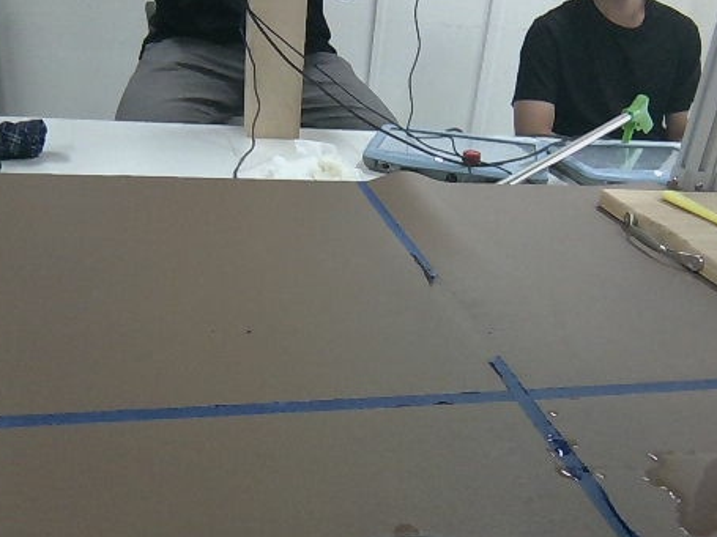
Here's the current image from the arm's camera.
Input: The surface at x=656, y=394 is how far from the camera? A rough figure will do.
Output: ~42 cm
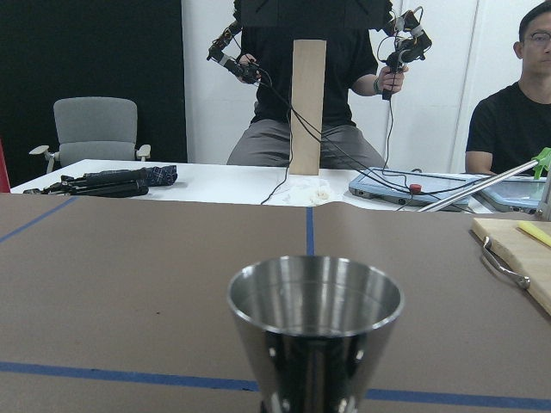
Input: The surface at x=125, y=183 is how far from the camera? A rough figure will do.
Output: ~100 cm
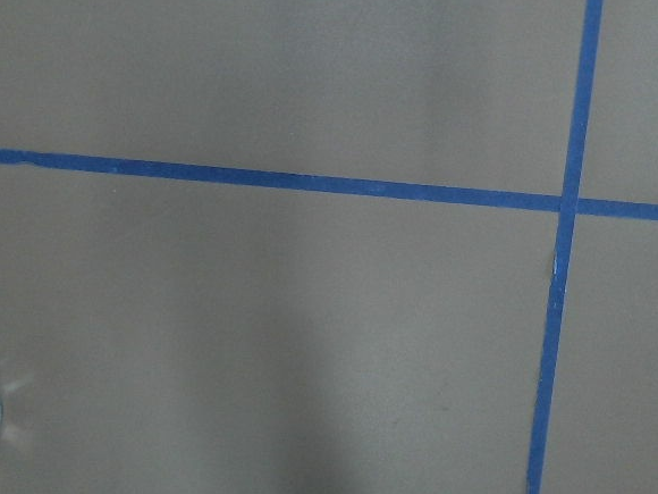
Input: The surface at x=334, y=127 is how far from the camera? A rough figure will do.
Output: ~33 cm
